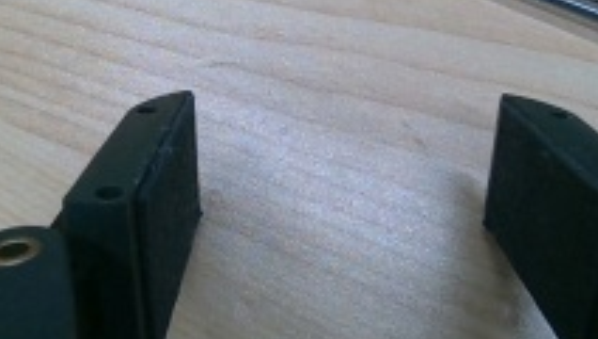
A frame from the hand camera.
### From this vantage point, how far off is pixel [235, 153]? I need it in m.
0.113 m or so.

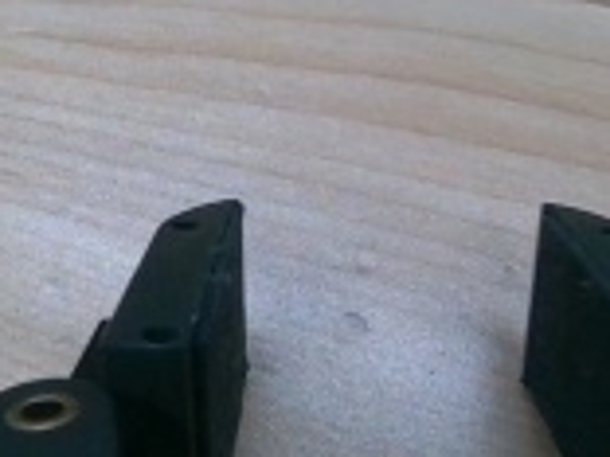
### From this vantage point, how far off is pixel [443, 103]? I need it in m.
0.131 m or so.

